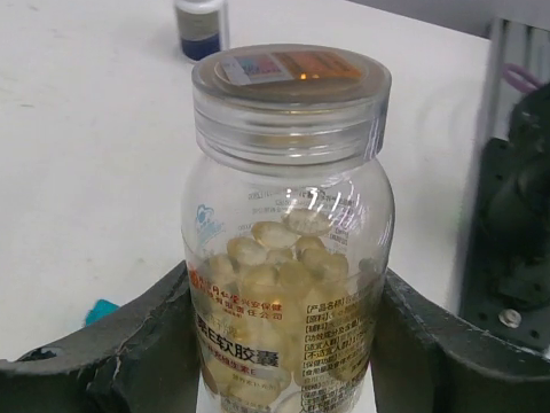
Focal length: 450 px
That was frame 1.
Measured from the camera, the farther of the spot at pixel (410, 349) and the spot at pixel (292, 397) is the spot at pixel (292, 397).
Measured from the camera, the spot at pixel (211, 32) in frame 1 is 44.4 cm away.
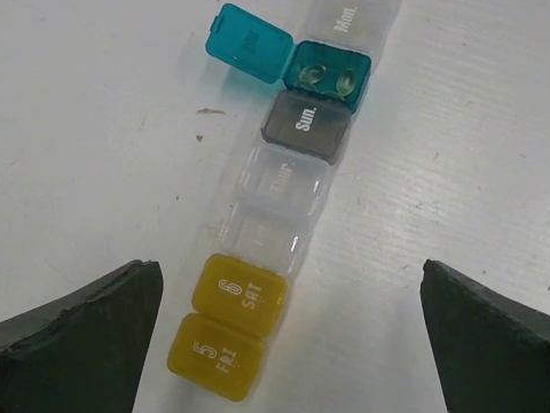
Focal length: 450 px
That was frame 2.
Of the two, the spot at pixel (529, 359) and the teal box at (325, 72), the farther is the teal box at (325, 72).
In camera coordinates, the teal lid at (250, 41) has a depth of 22.3 cm.
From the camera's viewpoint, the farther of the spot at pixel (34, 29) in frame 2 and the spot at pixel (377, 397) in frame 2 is the spot at pixel (34, 29) in frame 2.
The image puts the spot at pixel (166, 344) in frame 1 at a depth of 9.7 cm.
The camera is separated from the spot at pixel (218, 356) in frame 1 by 11.1 cm.
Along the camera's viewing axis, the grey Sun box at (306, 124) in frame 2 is 21.7 cm out.
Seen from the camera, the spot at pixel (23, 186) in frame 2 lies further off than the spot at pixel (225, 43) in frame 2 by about 4.8 cm.
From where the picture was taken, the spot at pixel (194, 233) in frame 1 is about 9.8 cm away.
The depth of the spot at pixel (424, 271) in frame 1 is 35.8 cm.
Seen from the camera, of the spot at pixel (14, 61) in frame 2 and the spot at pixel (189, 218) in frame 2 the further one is the spot at pixel (14, 61) in frame 2.
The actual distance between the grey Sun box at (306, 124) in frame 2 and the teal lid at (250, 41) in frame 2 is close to 5.0 cm.
